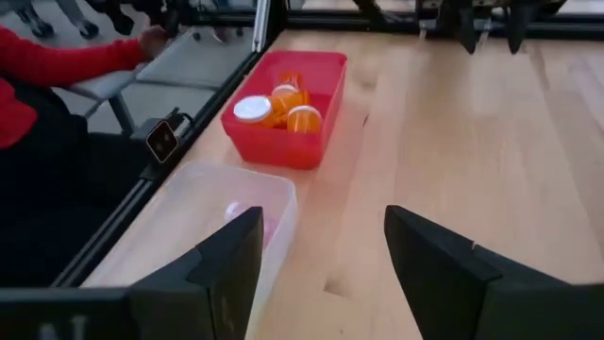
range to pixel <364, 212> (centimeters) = 33.3
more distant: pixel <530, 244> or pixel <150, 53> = pixel <150, 53>
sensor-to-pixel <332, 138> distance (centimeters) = 42.0
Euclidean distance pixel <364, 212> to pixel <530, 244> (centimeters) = 16.1
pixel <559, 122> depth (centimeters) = 40.1
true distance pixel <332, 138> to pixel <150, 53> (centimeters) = 55.3
